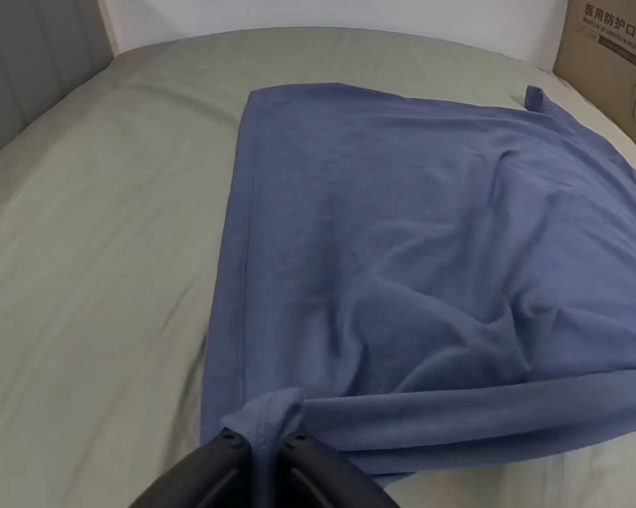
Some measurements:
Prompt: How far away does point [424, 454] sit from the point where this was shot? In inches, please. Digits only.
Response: 4.6

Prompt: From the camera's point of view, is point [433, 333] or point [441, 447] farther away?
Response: point [433, 333]

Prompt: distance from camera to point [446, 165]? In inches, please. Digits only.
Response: 10.4

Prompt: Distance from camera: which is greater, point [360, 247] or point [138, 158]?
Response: point [138, 158]

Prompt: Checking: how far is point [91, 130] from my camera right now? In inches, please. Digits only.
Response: 14.3

